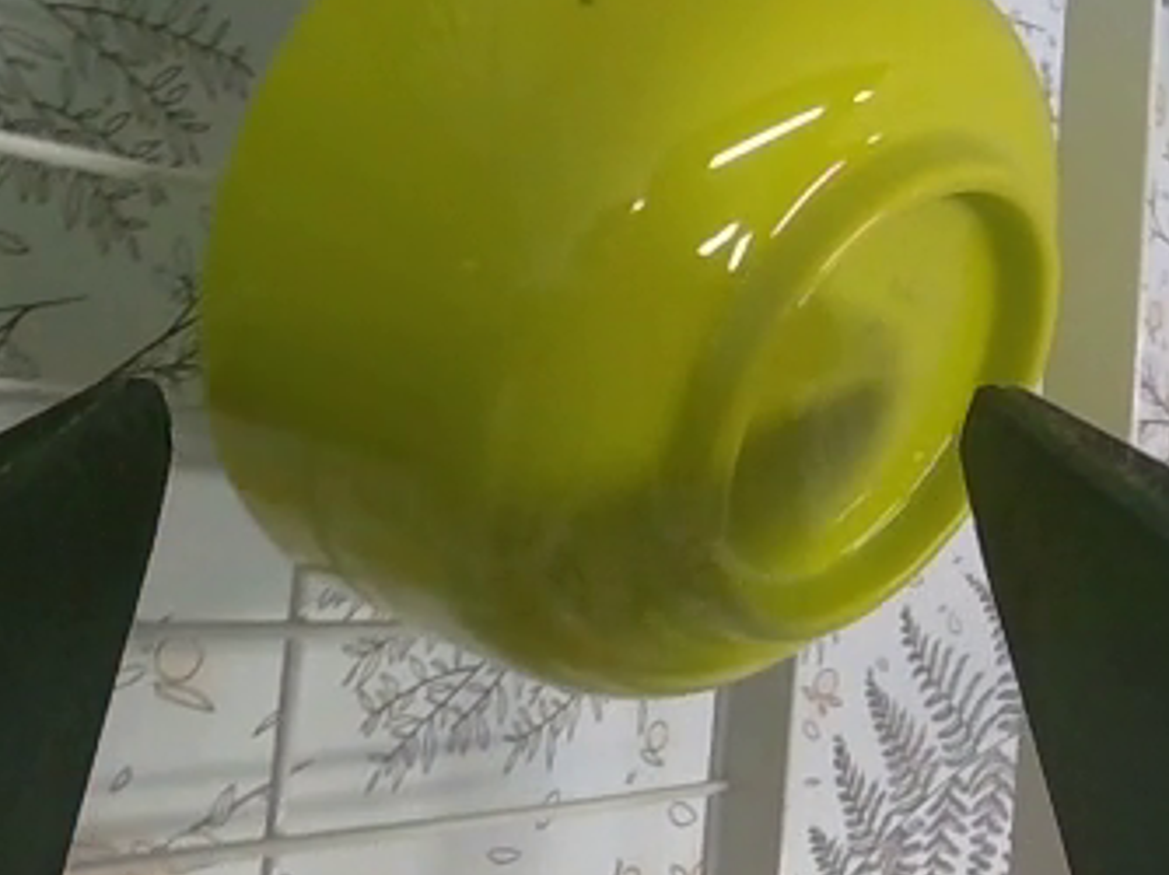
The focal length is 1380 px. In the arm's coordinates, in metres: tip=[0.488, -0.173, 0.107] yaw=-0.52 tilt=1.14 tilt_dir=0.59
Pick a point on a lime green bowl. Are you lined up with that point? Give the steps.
Lime green bowl: at (628, 257)
Where the gripper would land, going straight down: (562, 416)
Offset right in the image ≈ -0.012 m, after correcting for the viewing angle (in raw pixels, the point is right of the landing spot)
Offset up in the image ≈ 0.015 m
Image right, in the arm's axes = (cos(yaw), sin(yaw)) = (cos(-0.52), sin(-0.52)) = (0.868, -0.497)
Image up, in the arm's axes = (-sin(yaw), cos(yaw)) = (0.497, 0.868)
Move = offset right × image right + offset up × image up = -0.012 × (0.868, -0.497) + 0.015 × (0.497, 0.868) = (-0.003, 0.019) m
New position = tip + move = (0.488, -0.173) + (-0.003, 0.019) = (0.485, -0.154) m
Distance to move = √((-0.003)² + 0.019²) = 0.019 m
Lined up (within 0.02 m)? 0.019 < 0.02, so yes
